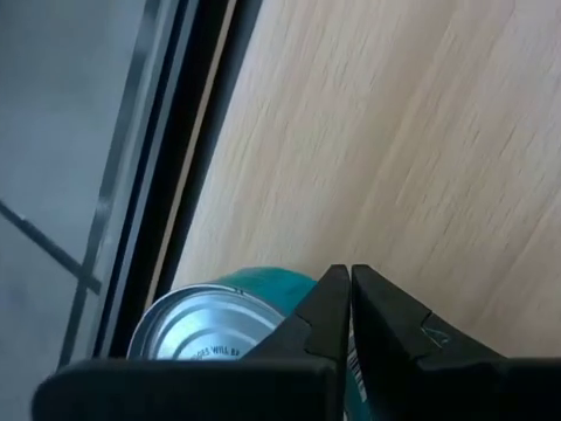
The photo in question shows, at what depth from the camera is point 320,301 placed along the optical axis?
79 mm

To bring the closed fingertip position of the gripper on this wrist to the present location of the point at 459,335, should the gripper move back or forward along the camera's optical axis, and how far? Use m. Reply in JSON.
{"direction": "back", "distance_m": 0.046}

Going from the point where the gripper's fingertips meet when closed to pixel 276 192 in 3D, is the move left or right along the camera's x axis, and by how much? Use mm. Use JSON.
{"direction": "left", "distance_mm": 21}

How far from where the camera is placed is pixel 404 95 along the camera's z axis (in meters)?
0.11

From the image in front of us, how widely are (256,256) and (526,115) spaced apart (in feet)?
0.31

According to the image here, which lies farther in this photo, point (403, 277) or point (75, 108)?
point (75, 108)

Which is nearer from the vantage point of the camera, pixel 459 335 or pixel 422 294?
pixel 459 335

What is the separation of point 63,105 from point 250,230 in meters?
1.62

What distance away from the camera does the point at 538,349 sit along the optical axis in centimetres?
9.6

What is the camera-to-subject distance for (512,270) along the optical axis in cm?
9.7

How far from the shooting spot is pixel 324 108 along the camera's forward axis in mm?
121

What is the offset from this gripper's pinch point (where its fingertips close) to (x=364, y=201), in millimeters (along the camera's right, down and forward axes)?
(6, -23, 9)

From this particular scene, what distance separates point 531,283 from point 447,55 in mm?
66

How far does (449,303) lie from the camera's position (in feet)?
0.35

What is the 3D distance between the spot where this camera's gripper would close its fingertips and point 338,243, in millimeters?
17

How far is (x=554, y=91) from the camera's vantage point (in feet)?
0.29

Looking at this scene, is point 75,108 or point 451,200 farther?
point 75,108

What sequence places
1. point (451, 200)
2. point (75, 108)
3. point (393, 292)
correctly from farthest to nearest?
point (75, 108)
point (451, 200)
point (393, 292)

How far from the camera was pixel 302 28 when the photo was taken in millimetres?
122

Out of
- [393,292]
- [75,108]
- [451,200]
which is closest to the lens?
[393,292]

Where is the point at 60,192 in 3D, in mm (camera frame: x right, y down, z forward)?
(-843, -69, 1535)

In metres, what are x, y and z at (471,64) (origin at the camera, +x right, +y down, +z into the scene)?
(0.052, -0.039, 0.098)

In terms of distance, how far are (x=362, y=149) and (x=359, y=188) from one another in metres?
0.01

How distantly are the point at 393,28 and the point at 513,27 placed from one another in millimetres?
32

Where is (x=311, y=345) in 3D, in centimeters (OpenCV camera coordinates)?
(0.5, 2.2, 6.1)

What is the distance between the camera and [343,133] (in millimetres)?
118

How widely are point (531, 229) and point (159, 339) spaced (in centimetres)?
11.9
